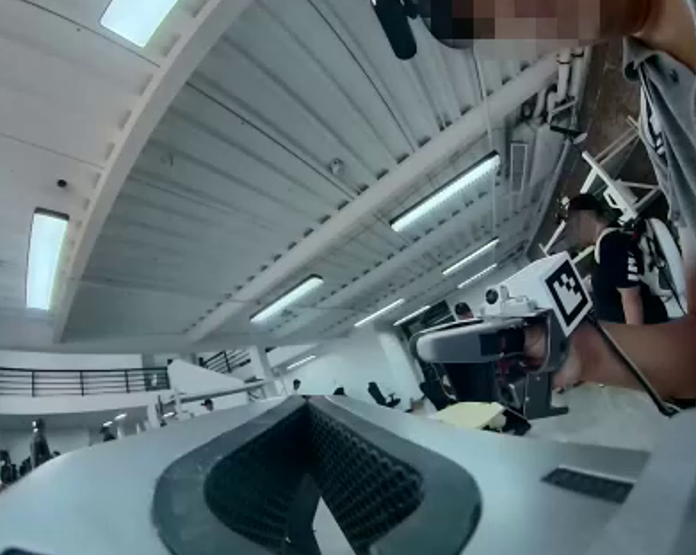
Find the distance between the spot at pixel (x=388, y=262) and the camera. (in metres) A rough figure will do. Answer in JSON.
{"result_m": 4.3}

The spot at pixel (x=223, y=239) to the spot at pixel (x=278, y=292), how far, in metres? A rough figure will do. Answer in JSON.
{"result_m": 1.4}

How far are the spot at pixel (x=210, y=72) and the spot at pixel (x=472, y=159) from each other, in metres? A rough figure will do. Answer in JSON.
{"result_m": 2.7}

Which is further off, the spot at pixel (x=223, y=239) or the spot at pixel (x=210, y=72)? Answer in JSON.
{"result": "spot at pixel (x=223, y=239)"}

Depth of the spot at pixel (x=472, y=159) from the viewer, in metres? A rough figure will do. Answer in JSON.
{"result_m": 2.8}

